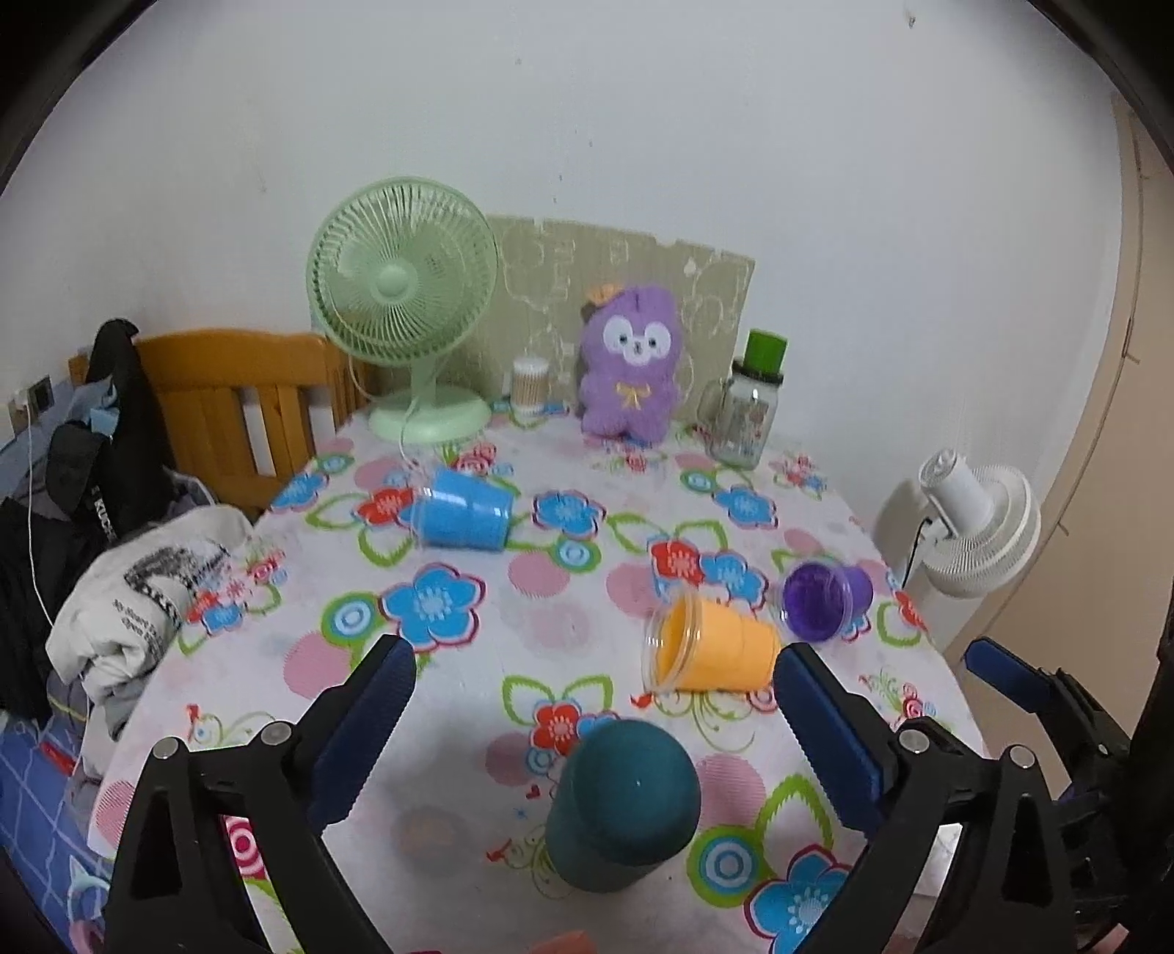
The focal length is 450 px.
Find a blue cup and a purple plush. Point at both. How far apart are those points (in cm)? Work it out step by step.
Blue cup: at (458, 511), depth ~ 36.2 cm
Purple plush: at (629, 346), depth ~ 56.9 cm
Gap across the image ~ 27.2 cm
Depth gap = 56.9 - 36.2 = 20.7 cm
Total distance = sqrt(gap across the image**2 + depth gap**2) = sqrt(27.2**2 + 20.7**2) = 34.2 cm
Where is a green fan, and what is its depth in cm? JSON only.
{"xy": [401, 273], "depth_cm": 38.1}
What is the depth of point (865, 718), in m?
0.074
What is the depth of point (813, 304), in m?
0.603
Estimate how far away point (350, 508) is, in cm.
41.8
